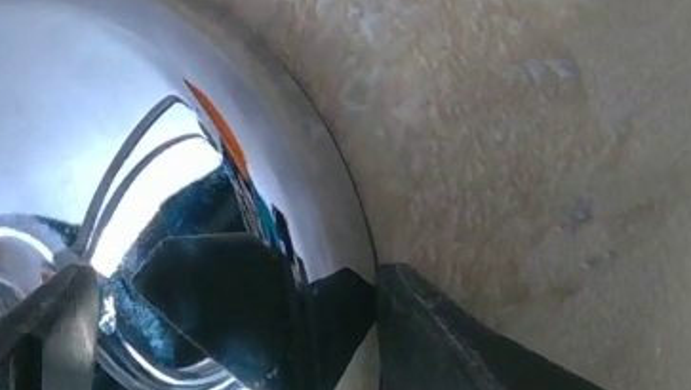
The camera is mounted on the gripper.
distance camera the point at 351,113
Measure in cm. 15.5
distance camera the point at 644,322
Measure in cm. 13.8
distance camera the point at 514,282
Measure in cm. 14.6
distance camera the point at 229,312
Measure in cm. 14.3
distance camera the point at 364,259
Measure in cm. 14.9
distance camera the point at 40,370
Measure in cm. 10.0
